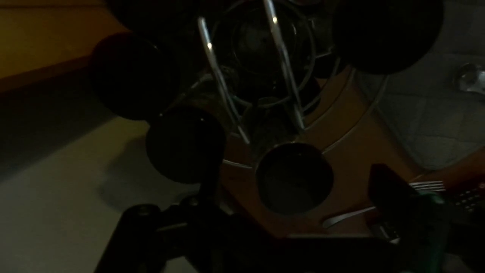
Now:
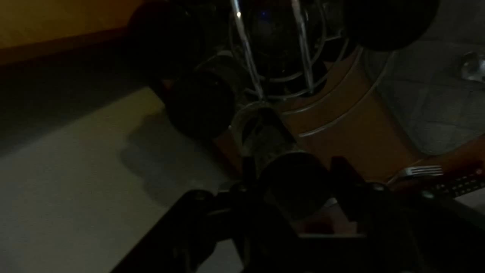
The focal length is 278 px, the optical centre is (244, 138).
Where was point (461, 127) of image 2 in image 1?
[461, 140]
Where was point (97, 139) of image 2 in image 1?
[73, 174]
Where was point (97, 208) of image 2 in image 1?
[72, 255]
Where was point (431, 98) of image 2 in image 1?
[428, 112]
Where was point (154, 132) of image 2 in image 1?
[138, 158]
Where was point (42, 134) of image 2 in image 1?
[6, 175]
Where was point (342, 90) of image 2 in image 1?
[336, 107]
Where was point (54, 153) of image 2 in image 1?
[20, 197]
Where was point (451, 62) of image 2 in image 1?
[448, 74]
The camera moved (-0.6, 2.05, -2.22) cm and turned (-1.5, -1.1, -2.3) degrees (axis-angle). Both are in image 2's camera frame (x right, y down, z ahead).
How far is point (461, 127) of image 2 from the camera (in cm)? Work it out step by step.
Match in image 1: (461, 140)
Lens distortion: small
With the camera's turn undone = (461, 140) rotated by (1.5, 1.1, 2.3) degrees = (470, 142)
Disparity in y = 142 − 127 = 15 px
Pixels from centre = 142 − 138 = 4 px
Depth = (focal length × move down − pixels from centre × move ahead) ÷ disparity = (278 × 2.05 − 4 × (-2.22)) ÷ 15 = (569.9 − (-8.88)) ÷ 15 = 578.78 ÷ 15 = 38.6 cm
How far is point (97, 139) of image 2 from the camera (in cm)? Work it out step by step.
Match in image 1: (73, 174)
Lens distortion: small
With the camera's turn undone = (73, 174) rotated by (1.5, 1.1, 2.3) degrees = (80, 160)
Disparity in y = 160 − 139 = 21 px
Pixels from centre = 160 − 138 = 22 px
Depth = (focal length × move down − pixels from centre × move ahead) ÷ disparity = (278 × 2.05 − 22 × (-2.22)) ÷ 21 = (569.9 − (-48.84)) ÷ 21 = 618.74 ÷ 21 = 29.5 cm
